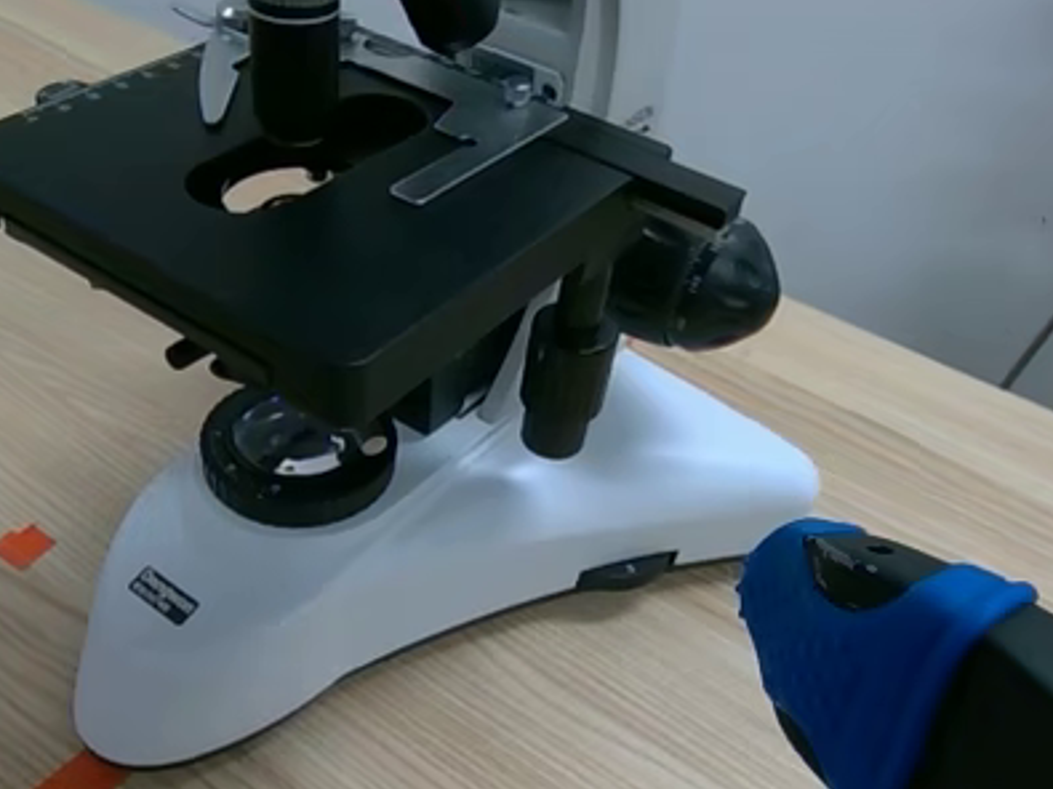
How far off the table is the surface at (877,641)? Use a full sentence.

The surface at (877,641) is 9.6 inches above the table.

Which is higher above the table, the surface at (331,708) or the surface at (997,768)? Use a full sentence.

The one that's higher is the surface at (997,768).

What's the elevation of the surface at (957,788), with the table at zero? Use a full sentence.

The surface at (957,788) is 9.5 inches above the table.

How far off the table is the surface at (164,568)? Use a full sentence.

The surface at (164,568) is 2.3 inches above the table.

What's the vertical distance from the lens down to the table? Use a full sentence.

The camera is 12.4 inches above the table.

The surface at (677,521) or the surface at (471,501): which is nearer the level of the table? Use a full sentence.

Of the surface at (677,521) and the surface at (471,501), the surface at (677,521) is lower.

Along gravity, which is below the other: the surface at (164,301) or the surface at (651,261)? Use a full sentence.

Of the surface at (164,301) and the surface at (651,261), the surface at (651,261) is lower.

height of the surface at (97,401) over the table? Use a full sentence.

Measured up from the table, the surface at (97,401) is at 0.0 inches.

